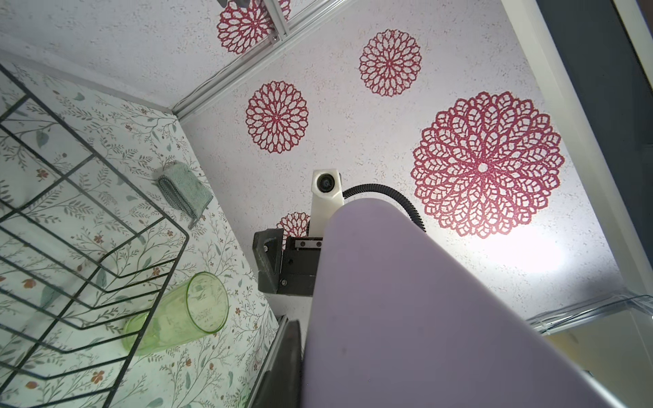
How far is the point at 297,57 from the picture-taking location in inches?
27.14

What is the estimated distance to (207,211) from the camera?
0.657m

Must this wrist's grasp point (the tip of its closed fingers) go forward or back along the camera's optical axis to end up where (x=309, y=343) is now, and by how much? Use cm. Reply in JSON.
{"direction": "back", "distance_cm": 2.0}

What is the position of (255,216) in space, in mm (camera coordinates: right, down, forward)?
(-179, 46, 784)

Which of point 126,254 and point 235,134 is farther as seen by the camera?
point 235,134

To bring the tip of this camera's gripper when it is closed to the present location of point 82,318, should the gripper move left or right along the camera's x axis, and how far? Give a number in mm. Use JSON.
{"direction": "left", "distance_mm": 302}

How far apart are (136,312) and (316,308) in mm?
404

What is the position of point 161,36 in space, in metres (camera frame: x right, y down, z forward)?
(-0.325, -0.347, 0.510)

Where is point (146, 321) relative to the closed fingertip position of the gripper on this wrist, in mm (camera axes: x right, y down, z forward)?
(-185, 79, 170)

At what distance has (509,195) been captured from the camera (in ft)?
2.087

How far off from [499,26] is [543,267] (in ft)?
2.051

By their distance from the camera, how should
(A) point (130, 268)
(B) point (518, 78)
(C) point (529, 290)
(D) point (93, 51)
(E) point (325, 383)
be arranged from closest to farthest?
(E) point (325, 383), (A) point (130, 268), (D) point (93, 51), (B) point (518, 78), (C) point (529, 290)

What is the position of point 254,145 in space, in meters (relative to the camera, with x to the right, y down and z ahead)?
(-0.175, -0.177, 0.755)

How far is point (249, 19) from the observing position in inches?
22.96

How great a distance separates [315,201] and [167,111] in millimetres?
665

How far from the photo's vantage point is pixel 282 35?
25.36 inches

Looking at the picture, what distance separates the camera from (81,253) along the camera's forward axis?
33.8 cm

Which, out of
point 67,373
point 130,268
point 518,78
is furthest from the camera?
point 518,78

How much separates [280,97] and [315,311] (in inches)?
28.65

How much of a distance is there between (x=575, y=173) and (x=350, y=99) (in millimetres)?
625

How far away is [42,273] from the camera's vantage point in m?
0.290

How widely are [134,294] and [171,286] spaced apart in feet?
0.236

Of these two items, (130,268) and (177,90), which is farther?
(177,90)

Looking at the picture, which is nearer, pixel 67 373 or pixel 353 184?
pixel 67 373

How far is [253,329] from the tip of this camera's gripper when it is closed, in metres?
0.603

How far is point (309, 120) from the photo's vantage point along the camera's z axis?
71.2 cm

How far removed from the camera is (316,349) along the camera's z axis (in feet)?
0.229
